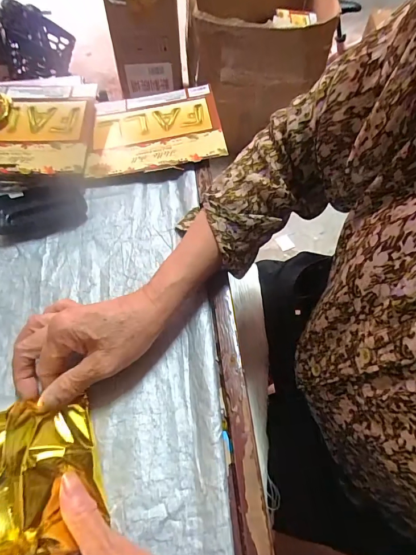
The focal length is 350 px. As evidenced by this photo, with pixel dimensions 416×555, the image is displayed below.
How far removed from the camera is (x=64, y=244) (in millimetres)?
422

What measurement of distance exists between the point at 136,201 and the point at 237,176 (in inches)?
6.65

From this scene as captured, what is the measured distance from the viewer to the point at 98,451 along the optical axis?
0.307m

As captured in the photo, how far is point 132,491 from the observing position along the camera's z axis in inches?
11.46

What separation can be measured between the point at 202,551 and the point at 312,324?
205 millimetres

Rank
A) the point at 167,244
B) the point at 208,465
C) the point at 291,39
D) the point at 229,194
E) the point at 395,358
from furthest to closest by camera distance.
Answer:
the point at 291,39, the point at 167,244, the point at 229,194, the point at 208,465, the point at 395,358

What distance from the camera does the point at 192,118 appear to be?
499 millimetres

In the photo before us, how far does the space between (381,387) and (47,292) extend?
340mm

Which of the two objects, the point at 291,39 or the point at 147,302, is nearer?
the point at 147,302

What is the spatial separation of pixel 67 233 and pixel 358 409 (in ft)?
1.213

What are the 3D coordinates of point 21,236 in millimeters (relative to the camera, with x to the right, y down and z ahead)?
(-226, -50, 424)

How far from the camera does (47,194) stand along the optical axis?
44.2cm

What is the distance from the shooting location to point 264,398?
50.0 cm

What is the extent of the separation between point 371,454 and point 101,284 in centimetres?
30.9

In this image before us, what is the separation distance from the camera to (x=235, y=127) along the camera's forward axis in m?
1.342

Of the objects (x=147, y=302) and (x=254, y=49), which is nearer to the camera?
(x=147, y=302)

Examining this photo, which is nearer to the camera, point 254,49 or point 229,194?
point 229,194

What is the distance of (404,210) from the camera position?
0.770ft

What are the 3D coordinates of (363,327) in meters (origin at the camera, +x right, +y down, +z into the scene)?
(0.121, 0.039, 0.267)

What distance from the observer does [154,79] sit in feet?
4.741

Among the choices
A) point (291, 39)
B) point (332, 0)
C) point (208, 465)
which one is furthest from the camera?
point (332, 0)

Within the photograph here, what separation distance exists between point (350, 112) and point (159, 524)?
1.196 feet

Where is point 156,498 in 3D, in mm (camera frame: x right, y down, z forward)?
(-42, 183, 289)
